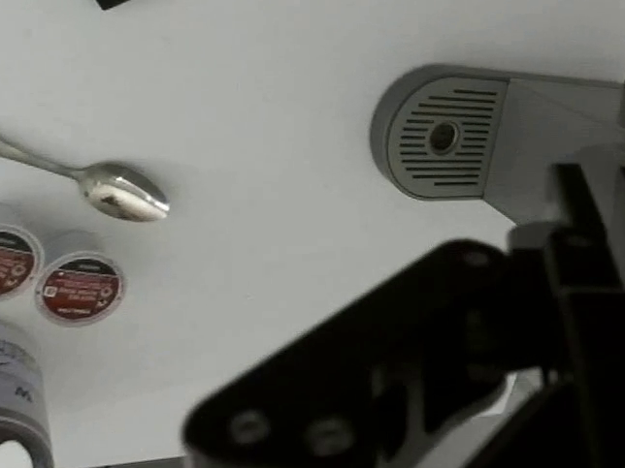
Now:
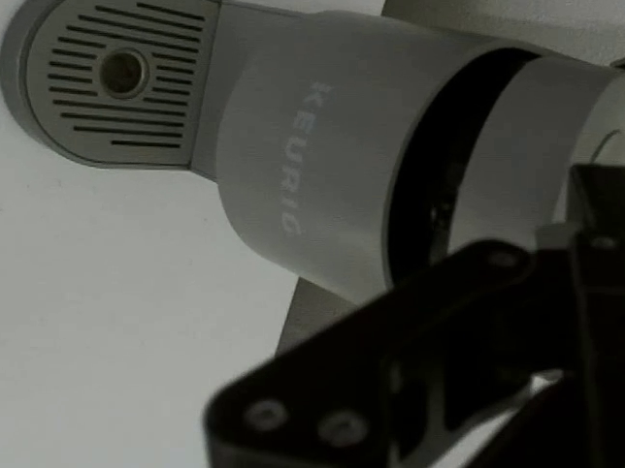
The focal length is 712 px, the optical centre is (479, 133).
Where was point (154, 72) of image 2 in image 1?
[463, 134]
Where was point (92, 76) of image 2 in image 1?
[425, 142]
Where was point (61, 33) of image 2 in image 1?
[408, 117]
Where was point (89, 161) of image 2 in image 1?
[421, 197]
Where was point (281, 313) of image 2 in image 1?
hidden
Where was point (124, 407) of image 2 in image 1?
hidden
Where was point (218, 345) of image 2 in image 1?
hidden
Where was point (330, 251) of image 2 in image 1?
hidden
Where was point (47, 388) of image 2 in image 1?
hidden
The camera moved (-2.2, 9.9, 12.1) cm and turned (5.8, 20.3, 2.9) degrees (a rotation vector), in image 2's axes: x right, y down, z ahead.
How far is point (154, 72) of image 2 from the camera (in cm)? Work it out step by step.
Match in image 1: (463, 134)
Lens distortion: small
Without the rotation = (463, 134) rotated by (-5.8, -20.3, -2.9) degrees = (198, 218)
Parallax in y = 218 − 72 = 146 px
Pixels from centre = 218 − 133 = 85 px
Depth = (focal length × move down − pixels from centre × move ahead) / parallax = (712 × 9.9 − 85 × 12.1) / 146 = (7048.8 − 1028.5) / 146 = 6020.3 / 146 = 41.2 cm
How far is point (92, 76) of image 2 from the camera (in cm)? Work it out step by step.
Match in image 1: (425, 142)
Lens distortion: small
Without the rotation = (425, 142) rotated by (-5.8, -20.3, -2.9) degrees = (154, 230)
Parallax in y = 230 − 76 = 154 px
Pixels from centre = 230 − 133 = 97 px
Depth = (focal length × move down − pixels from centre × move ahead) / parallax = (712 × 9.9 − 97 × 12.1) / 154 = (7048.8 − 1173.7) / 154 = 5875.1 / 154 = 38.2 cm
